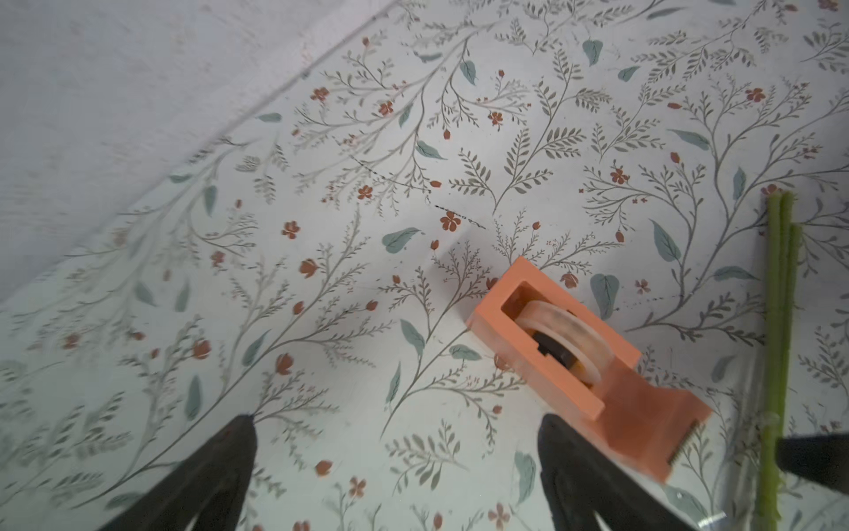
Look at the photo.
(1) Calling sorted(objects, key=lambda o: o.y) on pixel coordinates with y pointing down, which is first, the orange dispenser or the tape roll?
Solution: the tape roll
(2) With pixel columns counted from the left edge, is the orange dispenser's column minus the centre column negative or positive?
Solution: positive
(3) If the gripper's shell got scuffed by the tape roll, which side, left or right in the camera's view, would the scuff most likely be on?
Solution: right
